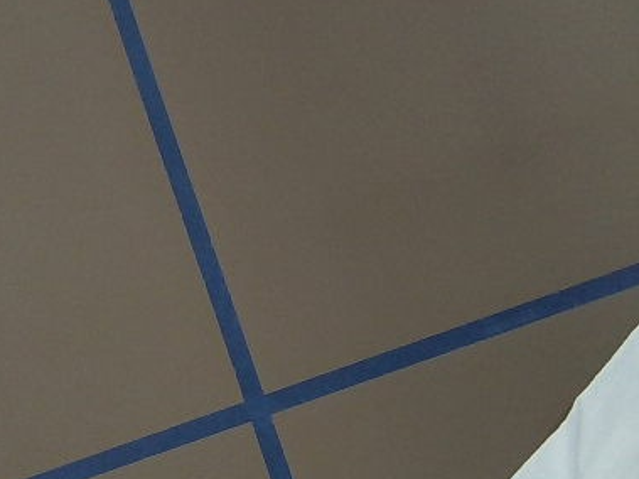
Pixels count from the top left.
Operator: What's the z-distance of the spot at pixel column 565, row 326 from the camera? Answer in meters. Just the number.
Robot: 0.367
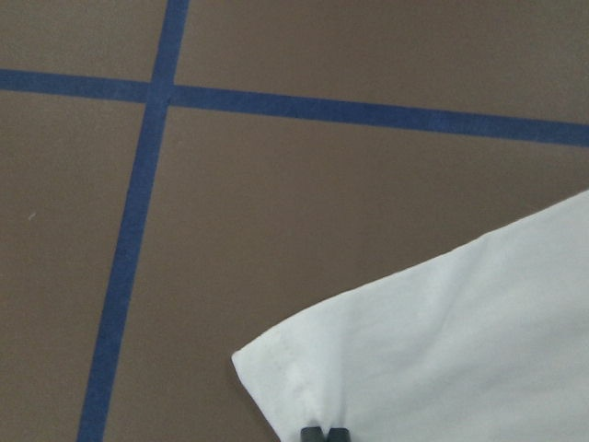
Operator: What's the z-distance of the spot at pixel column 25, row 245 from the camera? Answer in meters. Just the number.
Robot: 0.171
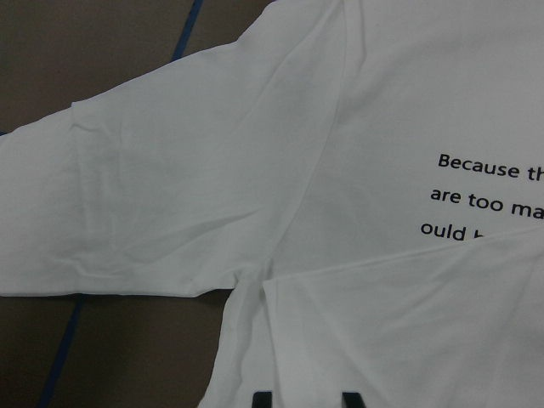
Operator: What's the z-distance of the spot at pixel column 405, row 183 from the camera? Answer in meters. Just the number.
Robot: 0.255
